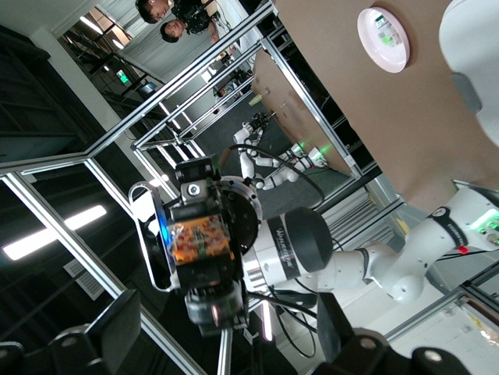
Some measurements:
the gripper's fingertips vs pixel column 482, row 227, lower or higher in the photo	lower
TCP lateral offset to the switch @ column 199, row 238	31 millimetres left
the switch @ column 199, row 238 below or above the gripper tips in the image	above
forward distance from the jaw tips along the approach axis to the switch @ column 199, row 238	82 millimetres
